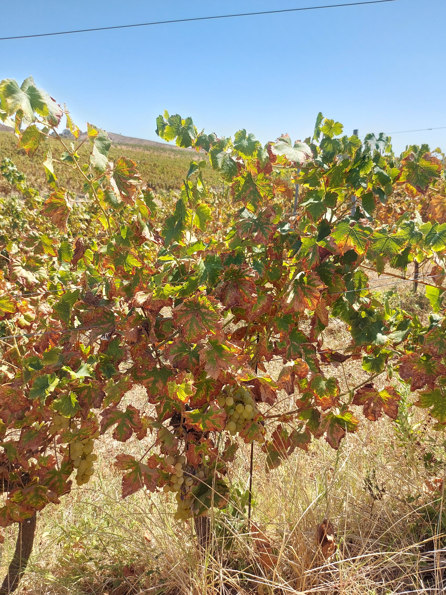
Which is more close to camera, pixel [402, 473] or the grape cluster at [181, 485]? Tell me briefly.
It looks like the grape cluster at [181, 485] is nearer.
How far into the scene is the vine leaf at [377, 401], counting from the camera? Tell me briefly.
I'd estimate 137 cm.
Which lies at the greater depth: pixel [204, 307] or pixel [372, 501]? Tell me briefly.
Pixel [372, 501] is the farther one.
